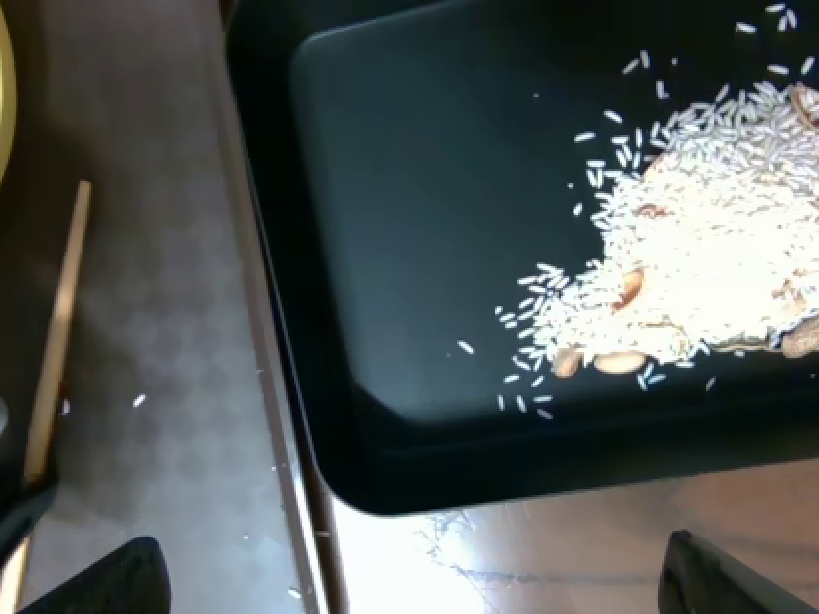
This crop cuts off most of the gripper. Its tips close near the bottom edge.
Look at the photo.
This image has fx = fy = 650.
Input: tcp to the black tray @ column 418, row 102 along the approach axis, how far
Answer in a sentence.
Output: Along the tool axis, the black tray @ column 418, row 102 sits beyond the tool tip by 7.3 in.
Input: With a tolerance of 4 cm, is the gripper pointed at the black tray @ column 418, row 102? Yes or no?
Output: no
